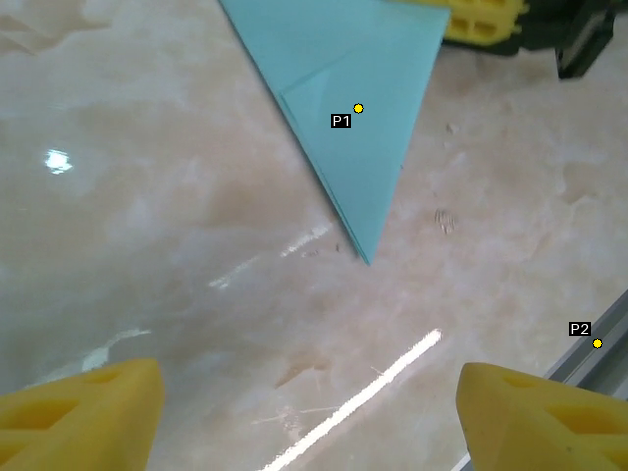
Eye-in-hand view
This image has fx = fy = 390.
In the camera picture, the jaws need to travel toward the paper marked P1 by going up.
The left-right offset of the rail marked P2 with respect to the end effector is 174 millimetres to the right.
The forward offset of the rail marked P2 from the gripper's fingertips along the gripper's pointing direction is 112 millimetres.
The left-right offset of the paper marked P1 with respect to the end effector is 25 millimetres to the right.
